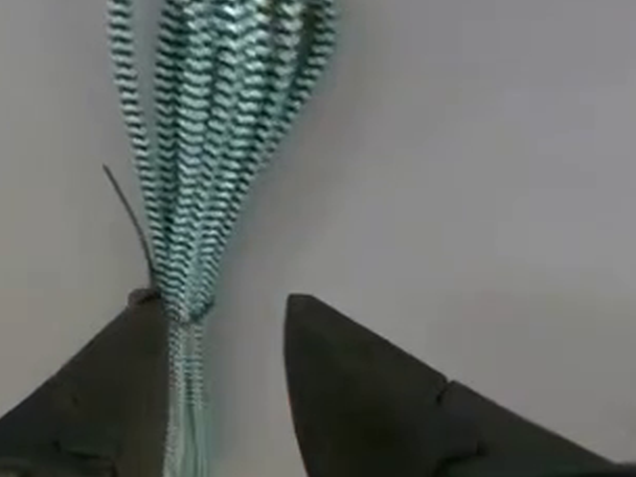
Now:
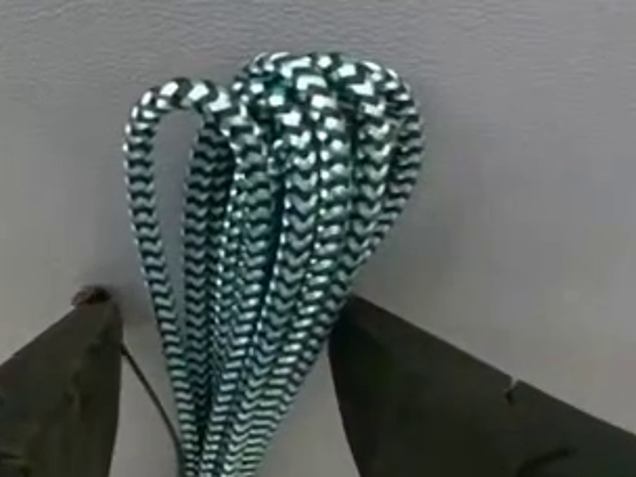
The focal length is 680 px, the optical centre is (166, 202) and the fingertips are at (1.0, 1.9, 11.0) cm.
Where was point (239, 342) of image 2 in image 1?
[190, 172]
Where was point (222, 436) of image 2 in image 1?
[184, 248]
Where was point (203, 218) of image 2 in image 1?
[170, 68]
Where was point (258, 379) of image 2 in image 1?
[206, 202]
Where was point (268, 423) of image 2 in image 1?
[216, 241]
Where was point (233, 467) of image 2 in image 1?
[195, 279]
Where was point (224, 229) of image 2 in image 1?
[184, 79]
